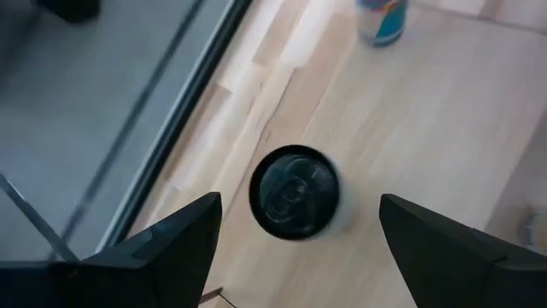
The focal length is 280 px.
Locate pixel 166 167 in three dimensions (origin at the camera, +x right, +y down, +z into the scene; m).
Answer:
(-0.173, 0.017, 0.437)

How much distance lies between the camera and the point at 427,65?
0.300m

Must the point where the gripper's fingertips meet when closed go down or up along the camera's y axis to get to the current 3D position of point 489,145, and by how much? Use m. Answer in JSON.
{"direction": "up", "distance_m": 0.029}

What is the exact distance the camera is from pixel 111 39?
6.075 feet

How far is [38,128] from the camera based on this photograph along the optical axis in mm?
1881

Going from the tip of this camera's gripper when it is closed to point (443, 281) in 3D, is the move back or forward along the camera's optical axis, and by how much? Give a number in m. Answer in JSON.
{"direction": "back", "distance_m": 0.037}

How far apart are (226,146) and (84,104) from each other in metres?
1.843

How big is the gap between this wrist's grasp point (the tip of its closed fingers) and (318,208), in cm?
4.5

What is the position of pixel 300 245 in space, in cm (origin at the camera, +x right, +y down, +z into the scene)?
(2.7, 9.7, 30.2)

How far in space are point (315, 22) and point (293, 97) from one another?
12.0 centimetres

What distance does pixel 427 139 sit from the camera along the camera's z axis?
283mm

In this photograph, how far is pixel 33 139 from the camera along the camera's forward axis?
6.125ft

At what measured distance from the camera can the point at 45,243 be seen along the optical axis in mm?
1618

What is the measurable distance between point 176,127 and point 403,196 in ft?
1.085

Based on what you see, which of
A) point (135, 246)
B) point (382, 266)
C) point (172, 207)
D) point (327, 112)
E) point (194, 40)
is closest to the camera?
point (135, 246)

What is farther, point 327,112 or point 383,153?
point 327,112

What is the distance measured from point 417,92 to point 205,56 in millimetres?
315

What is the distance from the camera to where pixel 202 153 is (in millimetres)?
421

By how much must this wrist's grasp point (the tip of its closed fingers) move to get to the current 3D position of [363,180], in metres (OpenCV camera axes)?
(0.083, 0.007, 0.185)

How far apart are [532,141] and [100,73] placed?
215.2cm

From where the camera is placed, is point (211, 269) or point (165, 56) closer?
point (211, 269)

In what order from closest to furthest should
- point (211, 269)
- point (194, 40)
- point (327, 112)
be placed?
point (327, 112) < point (211, 269) < point (194, 40)

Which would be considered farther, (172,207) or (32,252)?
(32,252)

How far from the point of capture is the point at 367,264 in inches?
10.88

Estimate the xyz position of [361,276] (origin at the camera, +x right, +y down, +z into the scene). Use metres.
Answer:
(0.086, 0.120, 0.276)

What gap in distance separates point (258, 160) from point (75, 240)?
1.675 meters

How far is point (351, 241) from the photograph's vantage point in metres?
0.286
